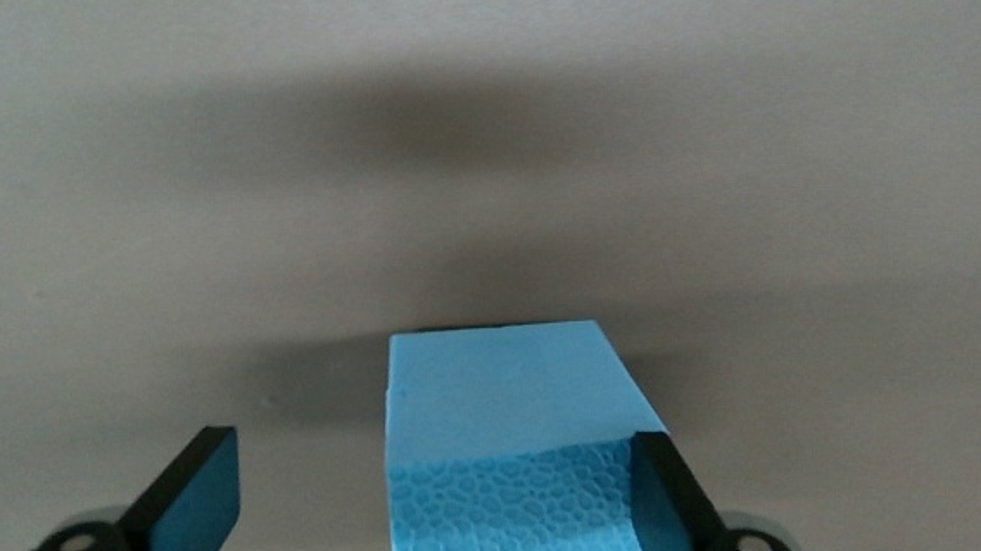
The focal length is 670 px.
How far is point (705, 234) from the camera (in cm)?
19.0
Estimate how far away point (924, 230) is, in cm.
19.0
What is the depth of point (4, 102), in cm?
17.9
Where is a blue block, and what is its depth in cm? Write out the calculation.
Pixel: (513, 424)
Edge pixels: (387, 459), (629, 459)
Span in pixels = 629 - 387 = 242 px
Real span: about 5.1 cm
Distance = focal length * real span / span in pixels = 670 * 5.1 / 242 = 14.1 cm
